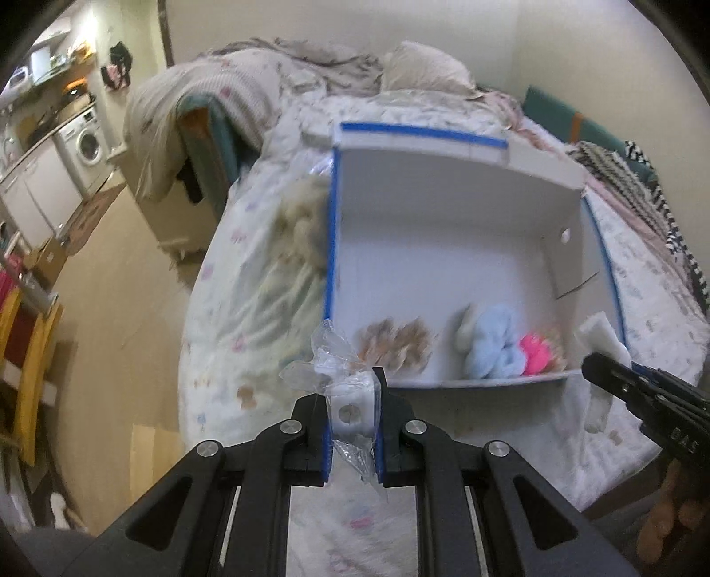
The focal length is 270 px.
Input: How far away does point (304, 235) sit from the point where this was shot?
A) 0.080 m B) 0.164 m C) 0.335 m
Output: C
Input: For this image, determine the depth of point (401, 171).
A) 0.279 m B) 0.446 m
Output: A
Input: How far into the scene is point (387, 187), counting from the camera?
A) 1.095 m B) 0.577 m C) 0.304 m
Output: C
